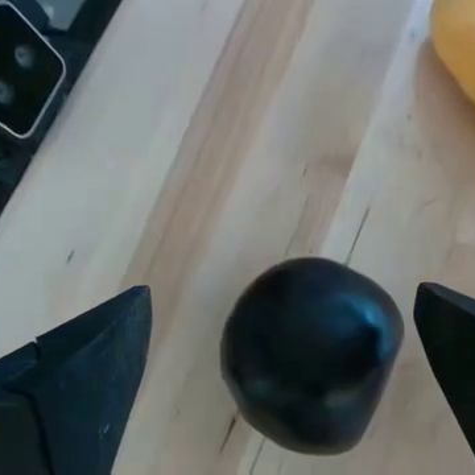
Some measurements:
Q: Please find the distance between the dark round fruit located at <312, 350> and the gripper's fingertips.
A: 13 mm.
